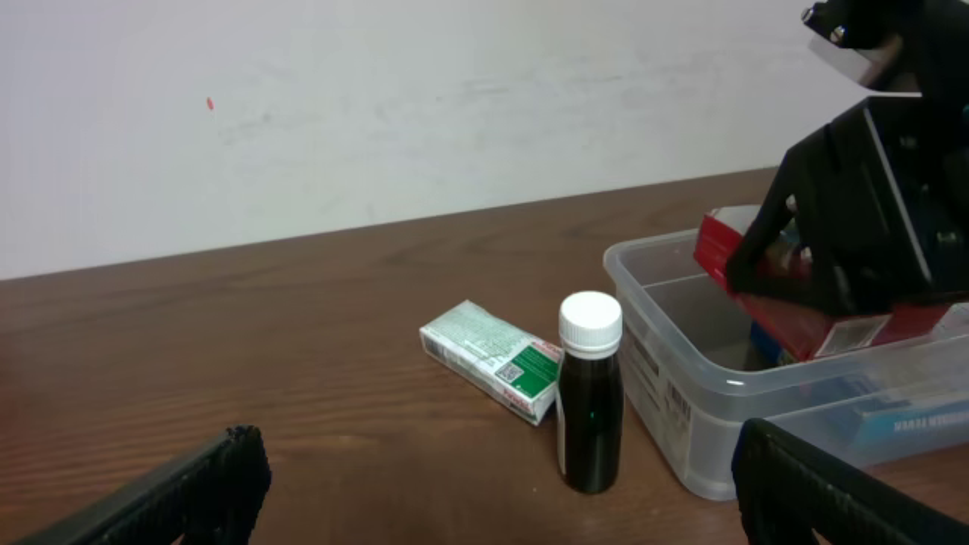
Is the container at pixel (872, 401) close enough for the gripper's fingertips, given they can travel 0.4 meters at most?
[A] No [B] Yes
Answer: [B] Yes
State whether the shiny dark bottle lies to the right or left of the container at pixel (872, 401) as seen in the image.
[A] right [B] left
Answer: [B] left
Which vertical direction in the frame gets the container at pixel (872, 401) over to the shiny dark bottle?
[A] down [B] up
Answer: [B] up
